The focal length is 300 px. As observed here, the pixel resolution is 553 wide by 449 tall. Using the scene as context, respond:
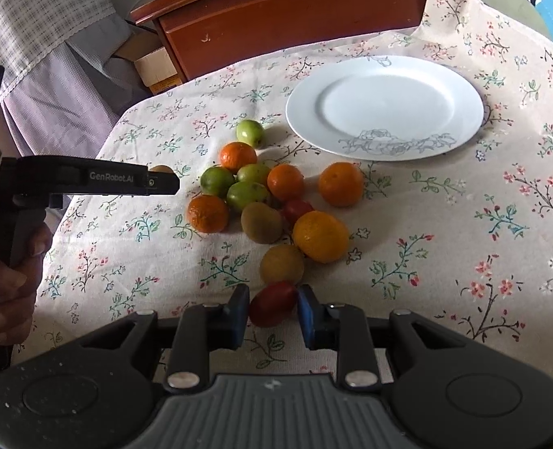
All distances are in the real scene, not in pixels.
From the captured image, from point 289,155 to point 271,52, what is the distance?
0.827 ft

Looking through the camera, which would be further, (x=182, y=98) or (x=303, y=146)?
(x=182, y=98)

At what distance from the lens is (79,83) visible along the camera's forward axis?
1.579 ft

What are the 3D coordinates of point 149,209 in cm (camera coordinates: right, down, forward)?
(-12.7, -1.5, 28.3)

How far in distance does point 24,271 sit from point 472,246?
287 mm

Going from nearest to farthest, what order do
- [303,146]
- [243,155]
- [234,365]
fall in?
1. [234,365]
2. [243,155]
3. [303,146]

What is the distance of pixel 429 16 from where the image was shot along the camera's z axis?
12.58 inches

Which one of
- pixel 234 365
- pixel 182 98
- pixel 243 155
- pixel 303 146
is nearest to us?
pixel 234 365

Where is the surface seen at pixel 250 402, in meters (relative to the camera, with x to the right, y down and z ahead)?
(-0.005, 0.034, 0.051)

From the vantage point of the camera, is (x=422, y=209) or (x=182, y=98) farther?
(x=182, y=98)

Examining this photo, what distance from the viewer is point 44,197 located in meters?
0.139

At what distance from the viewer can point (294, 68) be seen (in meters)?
0.379

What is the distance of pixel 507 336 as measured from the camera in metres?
0.124

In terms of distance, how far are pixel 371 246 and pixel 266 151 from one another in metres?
0.147

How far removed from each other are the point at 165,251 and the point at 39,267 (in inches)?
4.26

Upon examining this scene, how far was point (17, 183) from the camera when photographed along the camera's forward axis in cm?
11.7

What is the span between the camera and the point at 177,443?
0.039 metres

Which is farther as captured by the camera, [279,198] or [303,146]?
[303,146]

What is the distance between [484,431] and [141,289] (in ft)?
0.778

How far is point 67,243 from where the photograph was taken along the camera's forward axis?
29.0 cm

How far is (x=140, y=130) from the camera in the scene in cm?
41.4

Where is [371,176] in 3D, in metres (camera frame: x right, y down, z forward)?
(0.075, -0.038, 0.228)

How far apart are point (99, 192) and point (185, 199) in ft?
0.420
